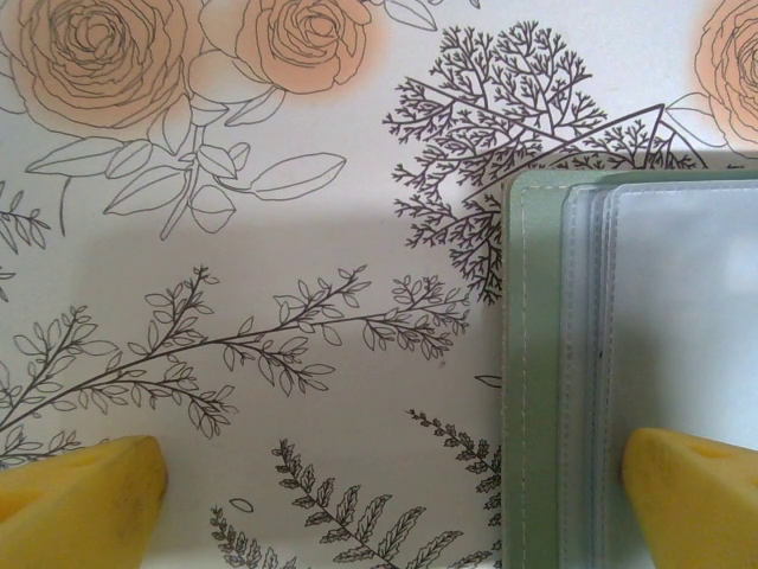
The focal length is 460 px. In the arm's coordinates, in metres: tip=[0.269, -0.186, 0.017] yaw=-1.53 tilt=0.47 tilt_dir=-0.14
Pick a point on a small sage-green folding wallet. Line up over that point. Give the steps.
Small sage-green folding wallet: pixel (630, 319)
Spot straight below the gripper: (389, 446)
Offset right in the image: about 0.047 m
Offset up in the image: about 0.027 m
Image right, in the arm's axes = (cos(yaw), sin(yaw)) = (cos(-1.53), sin(-1.53)) = (0.041, -0.999)
Image up, in the arm's axes = (-sin(yaw), cos(yaw)) = (0.999, 0.041)
Move = offset right * image right + offset up * image up = 0.047 * (0.041, -0.999) + 0.027 * (0.999, 0.041) = (0.029, -0.046) m
Target = tip + move = (0.269, -0.186) + (0.029, -0.046) = (0.298, -0.232) m
Distance to move = sqrt(0.029^2 + (-0.046)^2) = 0.054 m
Lined up to begin with (within 0.02 m)? 0.054 >= 0.02, so no
